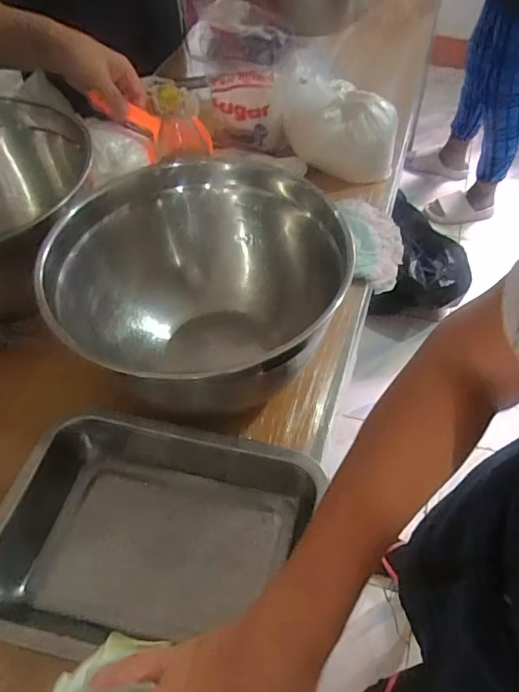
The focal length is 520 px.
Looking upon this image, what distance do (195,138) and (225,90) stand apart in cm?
14.0

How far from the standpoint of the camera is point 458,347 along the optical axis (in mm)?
326

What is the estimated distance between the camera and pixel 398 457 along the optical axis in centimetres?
31.9

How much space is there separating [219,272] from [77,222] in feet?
0.540

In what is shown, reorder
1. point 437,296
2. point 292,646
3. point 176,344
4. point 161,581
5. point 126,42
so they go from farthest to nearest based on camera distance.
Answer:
point 437,296 → point 126,42 → point 176,344 → point 161,581 → point 292,646

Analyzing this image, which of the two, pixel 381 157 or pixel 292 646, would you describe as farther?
pixel 381 157

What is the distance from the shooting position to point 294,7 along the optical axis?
2.615ft

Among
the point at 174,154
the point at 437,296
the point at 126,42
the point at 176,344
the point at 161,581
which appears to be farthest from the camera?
the point at 437,296

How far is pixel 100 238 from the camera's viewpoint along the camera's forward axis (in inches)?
20.31

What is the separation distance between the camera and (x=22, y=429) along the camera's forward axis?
62.8 cm

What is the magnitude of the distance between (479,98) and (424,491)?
1.707 meters

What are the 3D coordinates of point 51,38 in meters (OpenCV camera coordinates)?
(-0.271, -0.403, 0.727)

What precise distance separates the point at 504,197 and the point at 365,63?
1.016 metres

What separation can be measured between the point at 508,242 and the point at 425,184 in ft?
1.256

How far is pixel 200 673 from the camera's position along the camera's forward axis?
27.7 centimetres

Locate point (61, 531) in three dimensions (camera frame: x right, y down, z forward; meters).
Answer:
(-0.172, 0.164, 0.468)

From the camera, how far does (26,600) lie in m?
0.428

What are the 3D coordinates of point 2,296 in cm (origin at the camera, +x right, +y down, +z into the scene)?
(-26.5, -5.0, 56.8)

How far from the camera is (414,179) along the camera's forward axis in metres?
1.942

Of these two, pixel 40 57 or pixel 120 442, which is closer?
pixel 120 442

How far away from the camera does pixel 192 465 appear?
0.487 m

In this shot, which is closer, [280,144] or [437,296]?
[280,144]

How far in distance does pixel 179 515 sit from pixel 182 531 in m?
0.015
